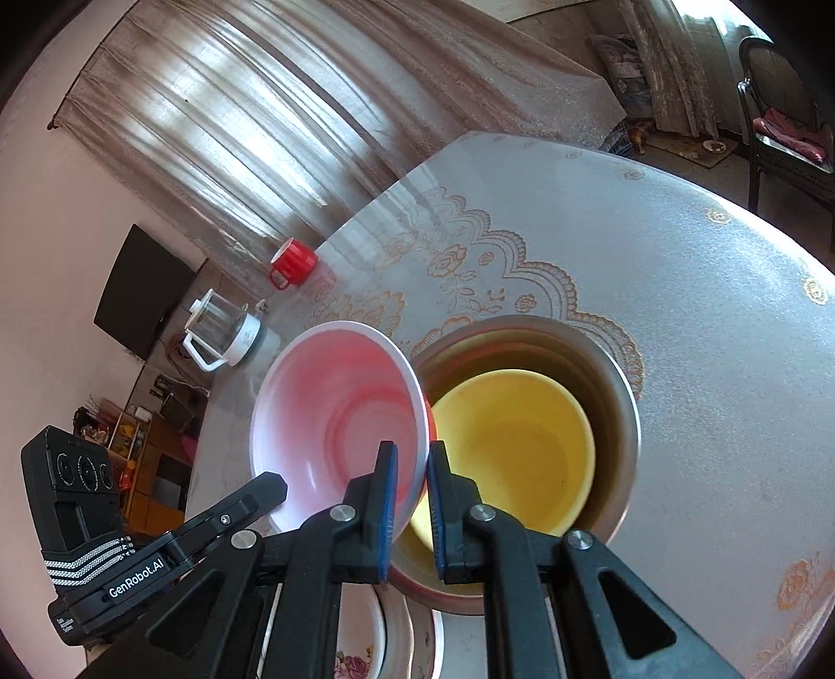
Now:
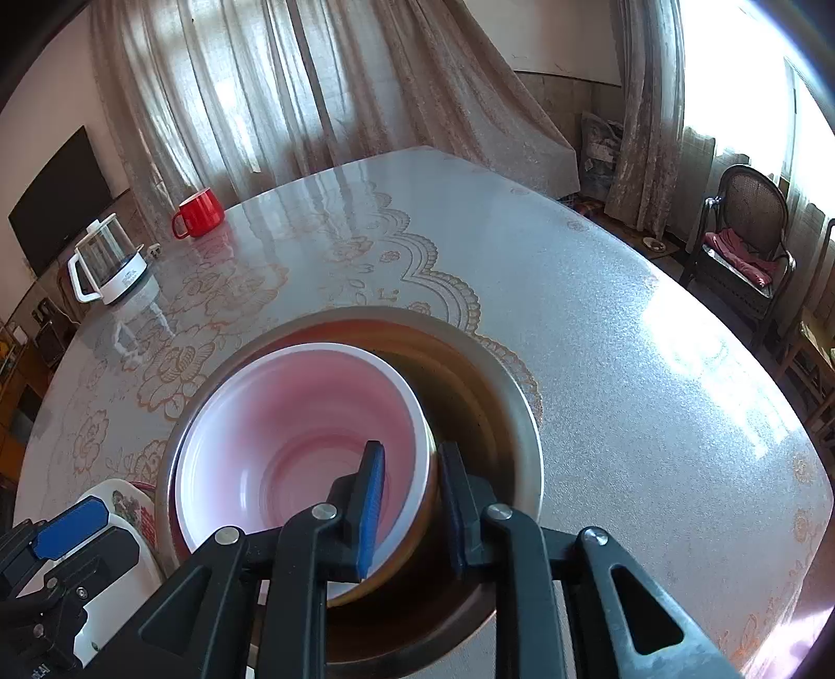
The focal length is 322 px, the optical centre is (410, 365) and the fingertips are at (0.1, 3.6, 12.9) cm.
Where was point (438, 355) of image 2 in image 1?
[549, 345]
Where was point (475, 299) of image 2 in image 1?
[569, 279]
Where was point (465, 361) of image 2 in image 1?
[569, 346]
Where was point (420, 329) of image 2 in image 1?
[530, 327]
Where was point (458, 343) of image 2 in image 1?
[561, 331]
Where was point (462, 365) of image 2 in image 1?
[568, 350]
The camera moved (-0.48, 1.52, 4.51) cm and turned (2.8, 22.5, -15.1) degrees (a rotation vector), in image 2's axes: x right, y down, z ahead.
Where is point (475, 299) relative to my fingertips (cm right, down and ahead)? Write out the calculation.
Match in image 1: (569, 279)
Lens distortion: too large to triangulate
Depth by eye ≈ 24.9 cm
Right of the camera ≈ 5.2 cm
Down from the camera ≈ -5.3 cm
Offset = (right, down, depth) - fingertips = (5.2, -5.3, 24.9) - (0.1, 3.6, 12.9) = (5.1, -8.9, 12.0) cm
Would the fingertips close on that exact spot? no
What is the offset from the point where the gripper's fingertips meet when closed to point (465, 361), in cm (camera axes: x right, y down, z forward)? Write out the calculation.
Match in image 1: (569, 346)
Lens distortion: too large to triangulate
Depth by eye ≈ 14.2 cm
Right of the camera = (x - centre x) · depth / focal length = (465 - 410) · 14.2 / 322 = 2.4 cm
Down from the camera = (y - centre y) · depth / focal length = (361 - 365) · 14.2 / 322 = -0.2 cm
Offset = (right, down, depth) - fingertips = (2.4, -0.2, 14.2) - (0.1, 3.6, 12.9) = (2.3, -3.8, 1.3) cm
Would the fingertips close on that exact spot? no
